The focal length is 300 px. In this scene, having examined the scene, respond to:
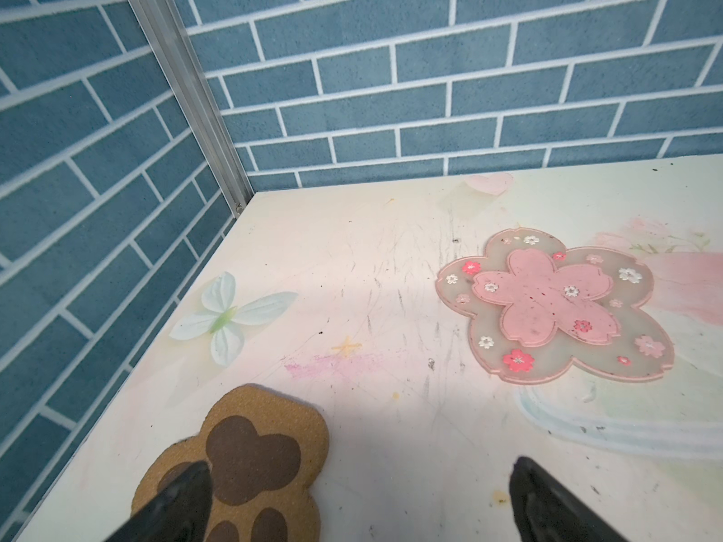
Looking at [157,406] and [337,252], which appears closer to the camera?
[157,406]

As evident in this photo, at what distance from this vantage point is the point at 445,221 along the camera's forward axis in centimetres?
32.4

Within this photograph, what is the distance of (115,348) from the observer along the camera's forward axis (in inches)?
12.15

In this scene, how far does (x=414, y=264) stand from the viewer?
0.283 metres

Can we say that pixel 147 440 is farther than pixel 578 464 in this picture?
Yes

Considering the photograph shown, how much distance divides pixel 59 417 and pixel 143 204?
213 mm

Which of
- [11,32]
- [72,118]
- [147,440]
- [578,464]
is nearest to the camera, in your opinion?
[578,464]

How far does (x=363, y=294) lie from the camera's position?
0.878ft

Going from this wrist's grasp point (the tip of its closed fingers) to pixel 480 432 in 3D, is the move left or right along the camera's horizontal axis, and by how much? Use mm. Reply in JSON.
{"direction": "right", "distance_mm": 70}

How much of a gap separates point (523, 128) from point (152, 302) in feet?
1.569

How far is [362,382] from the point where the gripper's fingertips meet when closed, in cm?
11.7

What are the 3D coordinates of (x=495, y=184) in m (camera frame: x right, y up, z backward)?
(0.157, 0.093, -0.360)

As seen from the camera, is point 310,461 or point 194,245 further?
point 194,245

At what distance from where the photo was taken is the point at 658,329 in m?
0.201

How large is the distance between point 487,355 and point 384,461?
95 mm

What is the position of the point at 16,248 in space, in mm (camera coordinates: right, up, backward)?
(-278, 17, -246)

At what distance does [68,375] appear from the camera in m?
0.268

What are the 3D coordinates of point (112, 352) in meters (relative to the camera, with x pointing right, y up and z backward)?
(-0.253, -0.078, -0.306)

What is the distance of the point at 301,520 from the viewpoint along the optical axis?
0.157 meters

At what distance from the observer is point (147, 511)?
6.8cm

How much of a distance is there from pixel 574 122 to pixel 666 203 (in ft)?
0.424

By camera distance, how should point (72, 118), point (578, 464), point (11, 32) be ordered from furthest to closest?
point (72, 118), point (11, 32), point (578, 464)

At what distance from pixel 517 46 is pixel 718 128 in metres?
0.245

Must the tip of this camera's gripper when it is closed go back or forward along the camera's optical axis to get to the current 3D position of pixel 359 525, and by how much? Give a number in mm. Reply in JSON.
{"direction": "forward", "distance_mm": 60}

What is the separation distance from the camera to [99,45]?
313 mm

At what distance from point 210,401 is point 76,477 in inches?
3.60

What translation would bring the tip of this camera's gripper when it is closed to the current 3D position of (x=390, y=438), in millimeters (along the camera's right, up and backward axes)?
(17, -40, -88)
